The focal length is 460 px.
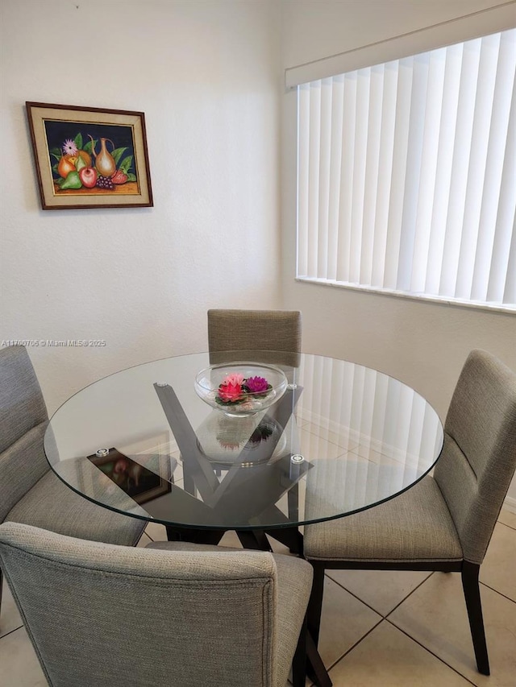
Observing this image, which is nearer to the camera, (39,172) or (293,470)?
(293,470)

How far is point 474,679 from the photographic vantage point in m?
1.44

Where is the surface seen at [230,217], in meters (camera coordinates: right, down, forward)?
(-0.17, -0.78, 2.83)

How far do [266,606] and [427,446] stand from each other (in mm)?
942

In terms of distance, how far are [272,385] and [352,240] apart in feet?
4.32

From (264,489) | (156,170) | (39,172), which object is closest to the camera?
(264,489)

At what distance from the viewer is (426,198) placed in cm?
229

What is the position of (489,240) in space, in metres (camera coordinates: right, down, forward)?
(1.05, -0.47, 2.09)

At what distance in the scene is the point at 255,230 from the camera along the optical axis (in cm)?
298

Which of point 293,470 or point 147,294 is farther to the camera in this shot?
point 147,294

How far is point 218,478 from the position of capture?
1345mm

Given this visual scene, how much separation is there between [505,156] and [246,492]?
1.75 m

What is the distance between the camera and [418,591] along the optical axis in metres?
1.77

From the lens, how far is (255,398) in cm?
159

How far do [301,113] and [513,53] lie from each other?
4.12ft

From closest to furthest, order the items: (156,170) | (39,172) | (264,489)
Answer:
(264,489) → (39,172) → (156,170)

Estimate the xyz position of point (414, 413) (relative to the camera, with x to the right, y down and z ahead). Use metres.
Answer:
(0.57, 0.26, 1.69)

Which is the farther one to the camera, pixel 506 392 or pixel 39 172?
pixel 39 172

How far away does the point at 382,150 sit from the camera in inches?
94.8

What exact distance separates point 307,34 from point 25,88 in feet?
5.16

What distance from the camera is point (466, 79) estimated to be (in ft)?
6.57

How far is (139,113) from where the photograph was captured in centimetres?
234

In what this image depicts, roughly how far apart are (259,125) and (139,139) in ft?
2.73
